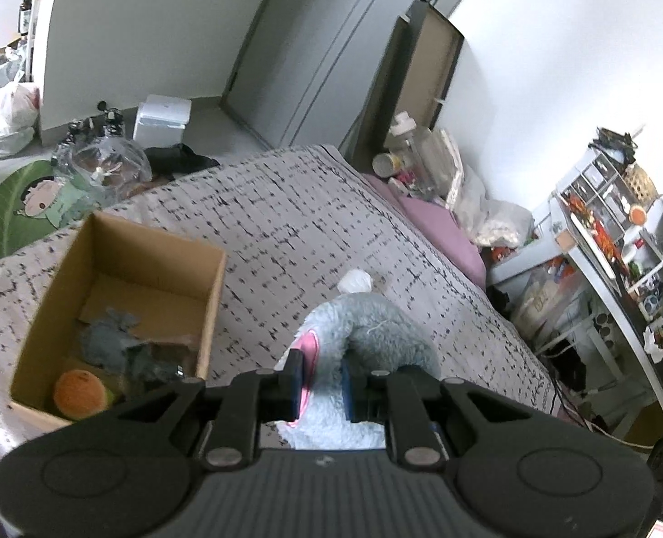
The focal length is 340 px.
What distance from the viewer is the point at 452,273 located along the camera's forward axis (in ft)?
2.04

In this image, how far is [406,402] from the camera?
82mm

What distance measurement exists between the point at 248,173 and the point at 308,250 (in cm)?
16.7

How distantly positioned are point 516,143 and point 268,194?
80.0 centimetres

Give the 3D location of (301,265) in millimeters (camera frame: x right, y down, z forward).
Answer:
(-42, -5, 474)

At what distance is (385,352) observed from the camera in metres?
0.15

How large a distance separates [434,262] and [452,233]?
5.57 inches

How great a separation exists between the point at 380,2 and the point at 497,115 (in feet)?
1.86

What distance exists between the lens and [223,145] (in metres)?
1.33

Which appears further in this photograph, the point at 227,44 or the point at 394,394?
the point at 227,44

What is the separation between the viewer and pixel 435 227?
71.4 cm

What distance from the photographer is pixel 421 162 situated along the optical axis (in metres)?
0.82

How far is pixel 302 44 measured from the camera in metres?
1.14

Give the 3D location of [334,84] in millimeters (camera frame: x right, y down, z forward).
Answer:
(16, -699, 1150)

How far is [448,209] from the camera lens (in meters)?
0.75

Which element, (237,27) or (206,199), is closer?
(206,199)

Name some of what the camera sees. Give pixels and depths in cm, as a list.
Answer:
- box (211, 301): 28.9 cm

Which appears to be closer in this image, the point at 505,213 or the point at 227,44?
the point at 505,213
